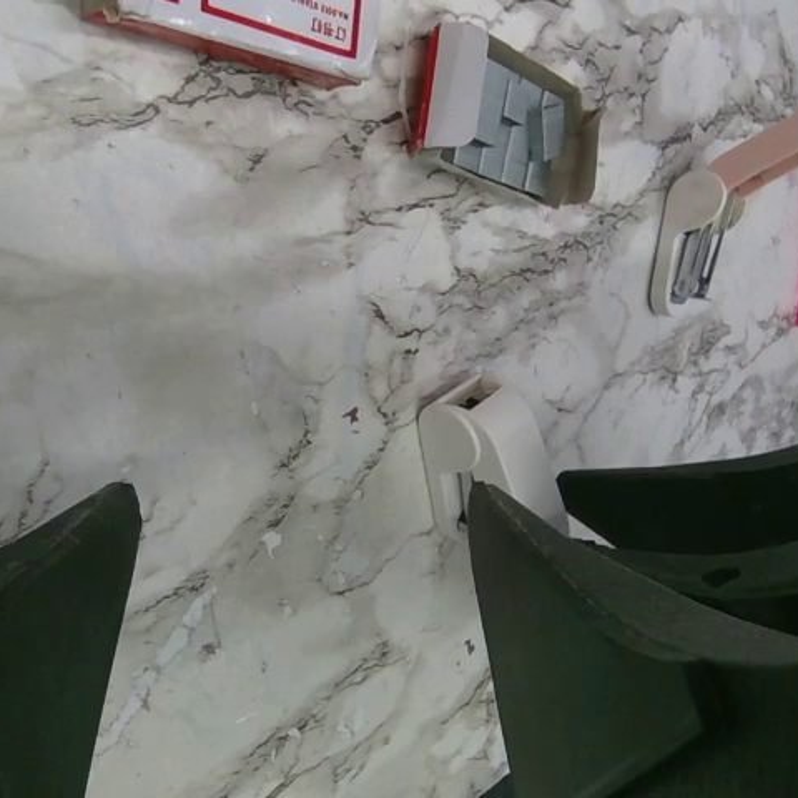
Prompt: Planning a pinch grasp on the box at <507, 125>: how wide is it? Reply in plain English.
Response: To fit around the box at <507, 125>, the fingers should spread 4.2 cm.

